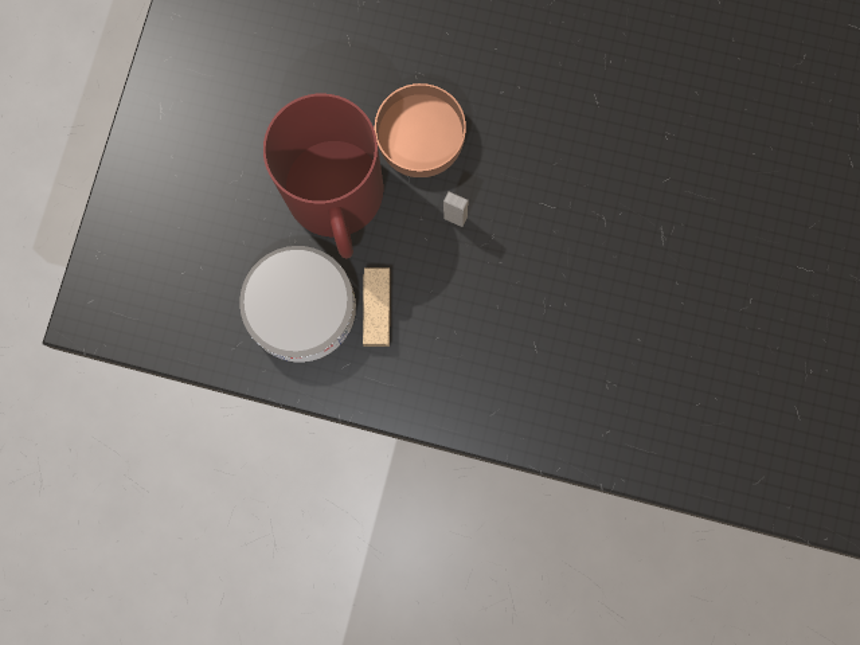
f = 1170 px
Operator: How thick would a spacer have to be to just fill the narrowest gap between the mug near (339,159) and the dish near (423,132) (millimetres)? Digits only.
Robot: 6
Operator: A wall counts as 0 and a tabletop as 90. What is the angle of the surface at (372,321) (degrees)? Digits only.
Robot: 90
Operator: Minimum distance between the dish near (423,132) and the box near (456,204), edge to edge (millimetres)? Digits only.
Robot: 28
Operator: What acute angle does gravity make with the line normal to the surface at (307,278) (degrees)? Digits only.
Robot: 0
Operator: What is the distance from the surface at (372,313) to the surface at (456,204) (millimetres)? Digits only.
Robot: 105
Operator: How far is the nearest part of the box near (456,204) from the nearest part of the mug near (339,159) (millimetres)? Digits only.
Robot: 50
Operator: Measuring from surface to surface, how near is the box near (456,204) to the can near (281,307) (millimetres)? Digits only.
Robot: 89
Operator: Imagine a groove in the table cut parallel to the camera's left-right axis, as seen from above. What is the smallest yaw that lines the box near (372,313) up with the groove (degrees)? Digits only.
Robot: 90
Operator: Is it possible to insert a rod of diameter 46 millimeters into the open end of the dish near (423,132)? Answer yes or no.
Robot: yes
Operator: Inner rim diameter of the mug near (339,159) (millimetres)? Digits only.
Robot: 77
